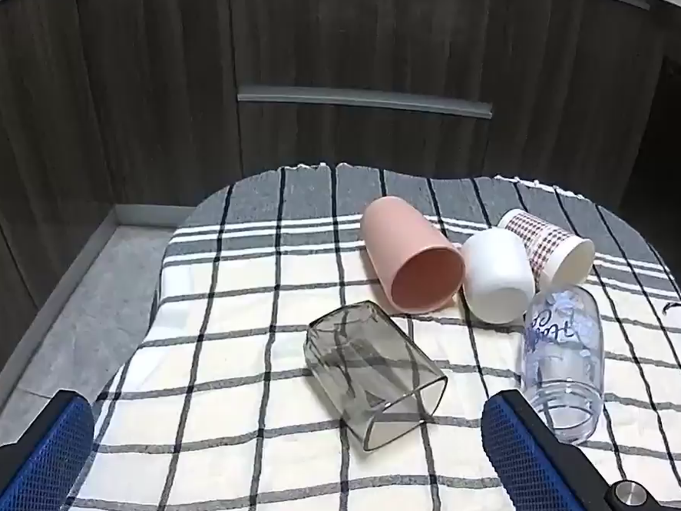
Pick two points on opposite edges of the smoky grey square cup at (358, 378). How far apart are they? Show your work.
True span ≈ 7.4 cm
Opposite edges: (326, 400), (414, 343)
Span in pixels = √((414 - 326)² + (400 - 343)²) = 105 px
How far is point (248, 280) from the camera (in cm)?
46.0
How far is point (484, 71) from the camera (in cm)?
93.2
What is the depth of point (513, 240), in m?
0.398
